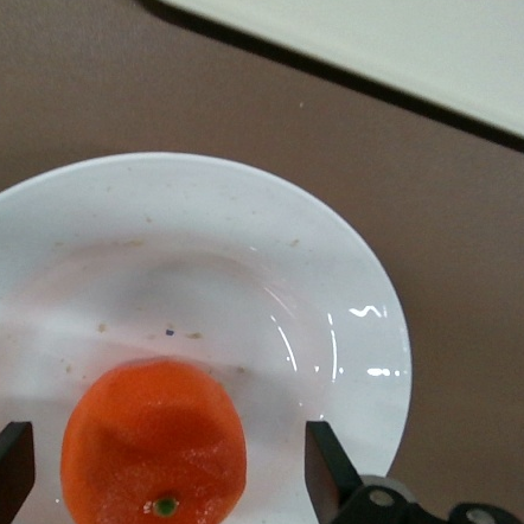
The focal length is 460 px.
the orange distance from fingertips:
1.0 centimeters
the plate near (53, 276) left/right of gripper:
Left
the plate forward distance from tips along the approach axis:
1.8 centimeters
